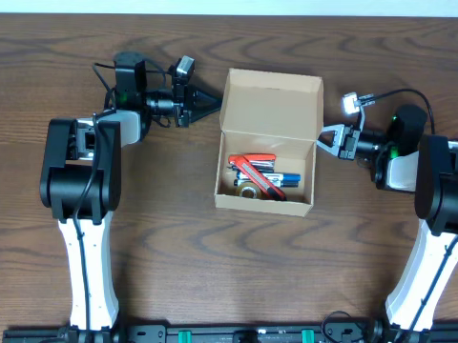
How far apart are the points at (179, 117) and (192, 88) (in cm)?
6.4
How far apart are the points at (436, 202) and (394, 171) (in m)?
0.225
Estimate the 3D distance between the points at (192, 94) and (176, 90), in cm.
4.7
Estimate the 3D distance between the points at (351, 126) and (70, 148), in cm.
54.5
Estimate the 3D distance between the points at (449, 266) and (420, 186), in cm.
12.1
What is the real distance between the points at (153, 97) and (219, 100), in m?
0.135
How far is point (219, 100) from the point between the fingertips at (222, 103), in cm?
0.9
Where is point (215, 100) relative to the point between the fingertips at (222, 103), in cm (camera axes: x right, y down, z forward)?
-1.5, -0.5, -0.6
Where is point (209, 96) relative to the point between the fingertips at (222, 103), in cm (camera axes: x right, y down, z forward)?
-2.7, -1.2, -0.9
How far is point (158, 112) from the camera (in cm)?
87.1
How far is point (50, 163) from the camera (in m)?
0.580
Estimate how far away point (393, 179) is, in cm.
78.0
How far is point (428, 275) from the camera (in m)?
0.622
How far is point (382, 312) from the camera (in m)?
0.724
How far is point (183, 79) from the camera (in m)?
0.856
